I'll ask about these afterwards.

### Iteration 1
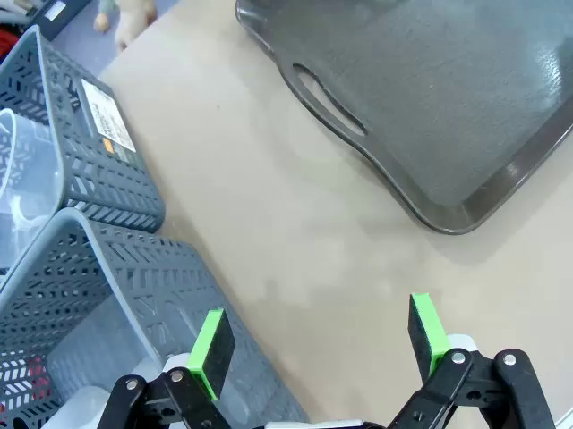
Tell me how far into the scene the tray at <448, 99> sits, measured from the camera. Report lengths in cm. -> 23.1 centimeters

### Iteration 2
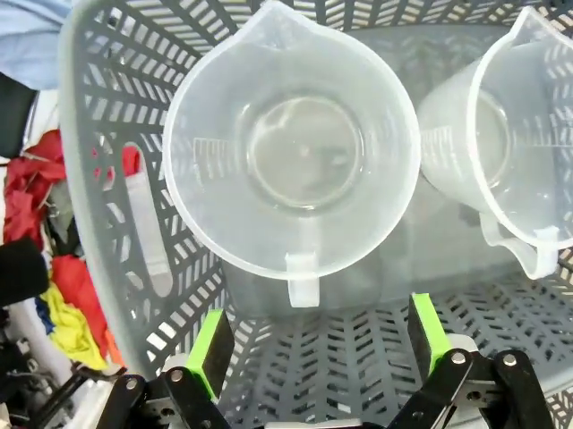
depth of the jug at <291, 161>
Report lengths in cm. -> 22.5 centimeters
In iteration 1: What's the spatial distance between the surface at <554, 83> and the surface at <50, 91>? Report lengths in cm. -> 41.8 centimeters
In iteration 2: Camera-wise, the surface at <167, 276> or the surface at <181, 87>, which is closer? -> the surface at <181, 87>
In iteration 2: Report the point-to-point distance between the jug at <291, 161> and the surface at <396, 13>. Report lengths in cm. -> 12.6 centimeters
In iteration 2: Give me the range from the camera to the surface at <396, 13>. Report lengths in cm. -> 17.4 centimeters
